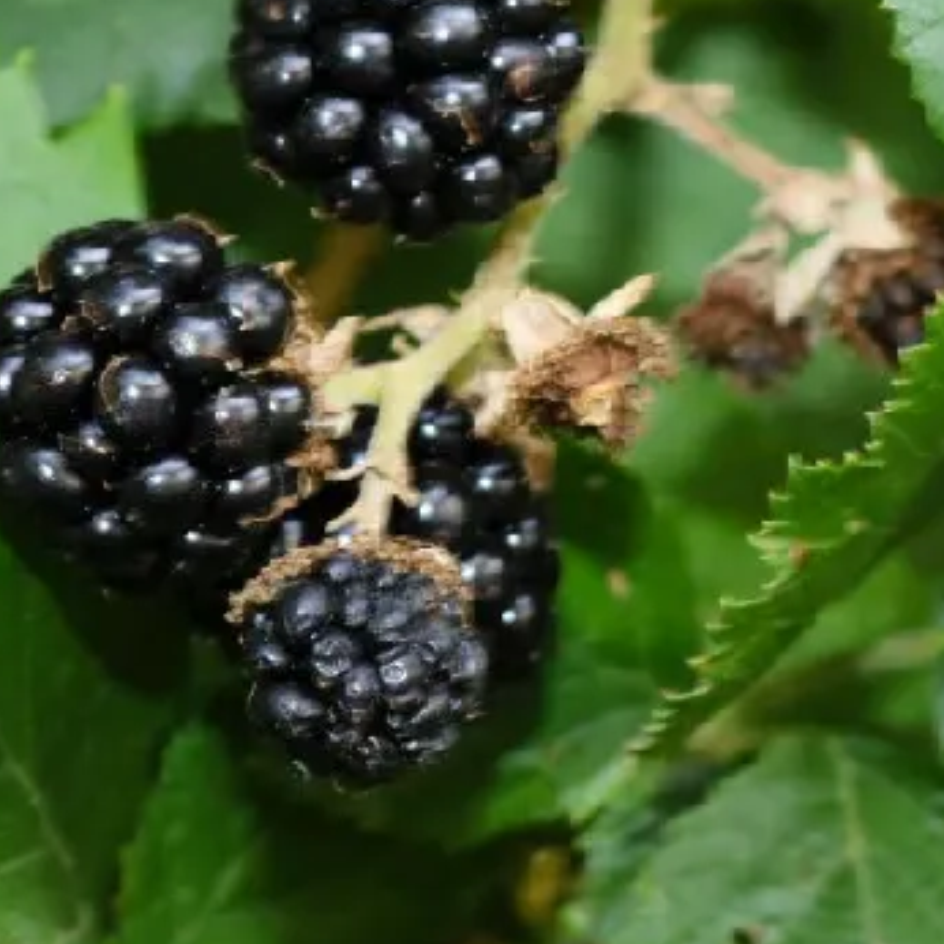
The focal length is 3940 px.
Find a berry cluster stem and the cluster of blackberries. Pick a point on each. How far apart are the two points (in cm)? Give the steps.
Berry cluster stem: pixel (601, 66), depth ≈ 23.5 cm
Cluster of blackberries: pixel (255, 495), depth ≈ 20.9 cm
Gap across the image ≈ 2.9 cm
Depth gap = 23.5 − 20.9 = 2.6 cm
Total distance = √(gap across the image² + depth gap²) = √(2.9² + 2.6²) = 3.9 cm
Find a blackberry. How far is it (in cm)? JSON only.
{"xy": [143, 405], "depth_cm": 20.5}
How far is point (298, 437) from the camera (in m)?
0.210
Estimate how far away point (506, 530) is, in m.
0.219
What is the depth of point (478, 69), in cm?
21.5
